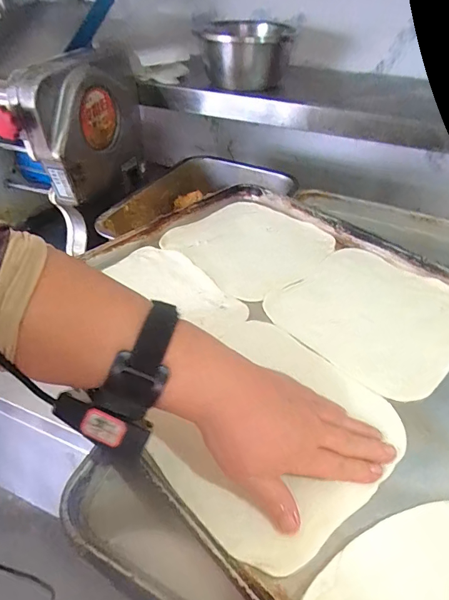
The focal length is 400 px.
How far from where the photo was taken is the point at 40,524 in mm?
1181

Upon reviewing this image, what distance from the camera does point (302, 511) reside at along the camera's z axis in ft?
0.98

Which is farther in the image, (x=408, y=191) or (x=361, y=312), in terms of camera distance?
(x=408, y=191)

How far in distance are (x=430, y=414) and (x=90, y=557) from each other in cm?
30.4

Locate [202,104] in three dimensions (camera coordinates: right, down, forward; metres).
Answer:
(-0.042, -0.373, 0.758)

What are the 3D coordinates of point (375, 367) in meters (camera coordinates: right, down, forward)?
(0.152, 0.068, 0.400)

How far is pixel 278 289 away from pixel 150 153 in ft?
3.11

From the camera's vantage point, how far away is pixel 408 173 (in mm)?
981

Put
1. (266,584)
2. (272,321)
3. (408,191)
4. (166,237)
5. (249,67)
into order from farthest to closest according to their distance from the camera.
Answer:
1. (408,191)
2. (249,67)
3. (166,237)
4. (272,321)
5. (266,584)

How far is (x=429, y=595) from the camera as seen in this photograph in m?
0.27

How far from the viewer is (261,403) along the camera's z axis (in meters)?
0.28

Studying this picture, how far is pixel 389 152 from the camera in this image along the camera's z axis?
95.4 cm

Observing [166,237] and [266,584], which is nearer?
[266,584]

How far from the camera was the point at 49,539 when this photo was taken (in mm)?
1167

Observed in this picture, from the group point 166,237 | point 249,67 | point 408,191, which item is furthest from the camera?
point 408,191

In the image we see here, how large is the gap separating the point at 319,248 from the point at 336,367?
0.20 metres

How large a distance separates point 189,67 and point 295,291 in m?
0.60

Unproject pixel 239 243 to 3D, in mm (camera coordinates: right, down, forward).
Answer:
(21, -79, 555)

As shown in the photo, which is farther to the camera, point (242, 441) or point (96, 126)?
point (96, 126)

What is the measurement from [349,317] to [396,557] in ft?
0.79

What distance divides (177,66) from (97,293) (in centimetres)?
73.9

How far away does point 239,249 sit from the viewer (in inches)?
21.42

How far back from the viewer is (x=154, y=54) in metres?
0.84
